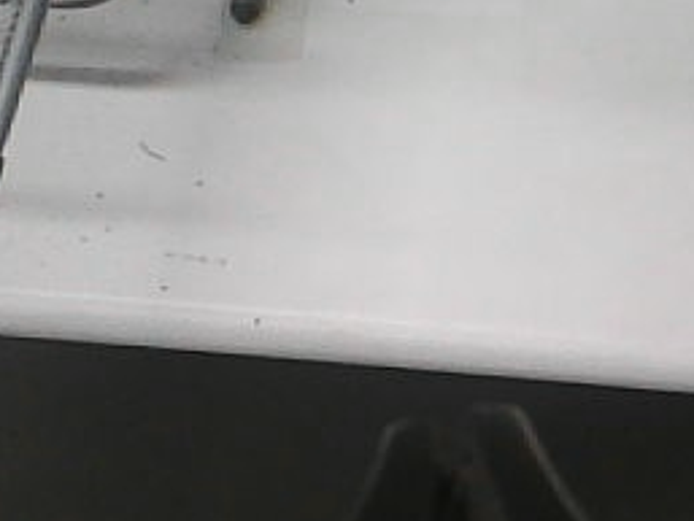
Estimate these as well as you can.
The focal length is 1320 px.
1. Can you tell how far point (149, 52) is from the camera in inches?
around 18.0 inches
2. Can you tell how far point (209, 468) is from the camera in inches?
around 45.1 inches
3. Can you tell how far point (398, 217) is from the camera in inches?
around 16.5 inches
